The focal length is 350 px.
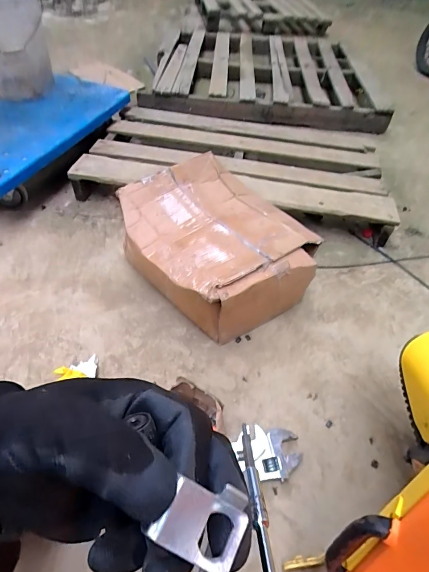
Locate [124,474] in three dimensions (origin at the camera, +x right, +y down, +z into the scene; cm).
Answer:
(-3.4, 7.1, 13.3)

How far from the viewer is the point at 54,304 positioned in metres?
1.02

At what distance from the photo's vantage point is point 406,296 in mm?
1072

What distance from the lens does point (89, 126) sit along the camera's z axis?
133.0cm

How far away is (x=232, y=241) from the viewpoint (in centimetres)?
85.6

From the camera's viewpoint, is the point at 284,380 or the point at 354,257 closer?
the point at 284,380

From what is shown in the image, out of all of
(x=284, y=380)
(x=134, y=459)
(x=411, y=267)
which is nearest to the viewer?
(x=134, y=459)

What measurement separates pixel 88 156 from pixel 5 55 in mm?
463

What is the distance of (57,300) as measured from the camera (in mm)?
1025

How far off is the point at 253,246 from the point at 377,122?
135.4cm

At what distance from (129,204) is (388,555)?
0.82 meters

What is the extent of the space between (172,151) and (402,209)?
90.6 cm

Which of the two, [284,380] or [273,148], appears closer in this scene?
[284,380]

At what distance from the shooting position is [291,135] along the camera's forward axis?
1.51 meters

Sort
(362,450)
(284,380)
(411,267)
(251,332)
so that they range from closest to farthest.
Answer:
(362,450)
(284,380)
(251,332)
(411,267)

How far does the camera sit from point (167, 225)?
2.971 ft

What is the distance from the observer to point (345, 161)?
1.41 meters

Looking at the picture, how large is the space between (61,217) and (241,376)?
0.81 m

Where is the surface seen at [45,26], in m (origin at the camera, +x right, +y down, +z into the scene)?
(-1.031, -1.583, 2.137)

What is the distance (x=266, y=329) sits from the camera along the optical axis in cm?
96.7

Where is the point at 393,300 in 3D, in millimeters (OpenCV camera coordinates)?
(540, 42, 1053)

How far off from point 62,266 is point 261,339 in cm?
63.4

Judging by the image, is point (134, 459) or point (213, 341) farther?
point (213, 341)
